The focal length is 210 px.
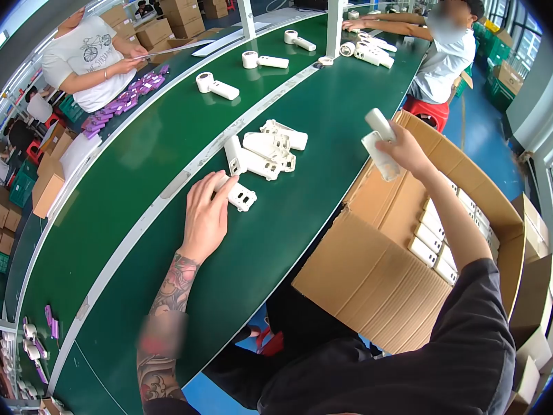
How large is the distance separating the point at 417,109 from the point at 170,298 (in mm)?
1515

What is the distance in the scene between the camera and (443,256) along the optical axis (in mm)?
456

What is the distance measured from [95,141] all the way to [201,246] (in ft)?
2.30

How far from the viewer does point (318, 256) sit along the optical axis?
0.42m

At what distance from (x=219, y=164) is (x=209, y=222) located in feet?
0.56

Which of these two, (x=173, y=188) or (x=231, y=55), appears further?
(x=231, y=55)

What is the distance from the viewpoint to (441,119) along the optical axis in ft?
3.16

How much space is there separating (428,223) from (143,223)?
756 millimetres

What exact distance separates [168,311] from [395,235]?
1.850 feet

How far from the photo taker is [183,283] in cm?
31.8

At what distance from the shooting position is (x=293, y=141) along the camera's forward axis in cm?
45.7

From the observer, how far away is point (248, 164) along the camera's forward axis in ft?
1.42

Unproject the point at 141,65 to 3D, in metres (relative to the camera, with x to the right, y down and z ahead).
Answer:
(-2.153, -2.337, 2.338)

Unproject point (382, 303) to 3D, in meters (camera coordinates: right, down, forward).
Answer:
(0.227, 0.200, 0.375)

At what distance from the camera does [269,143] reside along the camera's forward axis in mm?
458

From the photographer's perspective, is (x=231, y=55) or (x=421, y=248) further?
(x=231, y=55)

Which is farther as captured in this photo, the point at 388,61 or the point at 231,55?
the point at 231,55

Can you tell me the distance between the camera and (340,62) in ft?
2.22

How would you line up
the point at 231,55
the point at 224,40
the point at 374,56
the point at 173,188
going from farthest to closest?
the point at 231,55 → the point at 224,40 → the point at 374,56 → the point at 173,188

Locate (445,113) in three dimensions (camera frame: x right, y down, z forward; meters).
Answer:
(1.093, -0.611, 0.939)

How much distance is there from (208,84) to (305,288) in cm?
64.7

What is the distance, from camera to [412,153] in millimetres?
328

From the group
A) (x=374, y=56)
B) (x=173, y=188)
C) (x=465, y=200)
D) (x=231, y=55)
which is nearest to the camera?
(x=173, y=188)
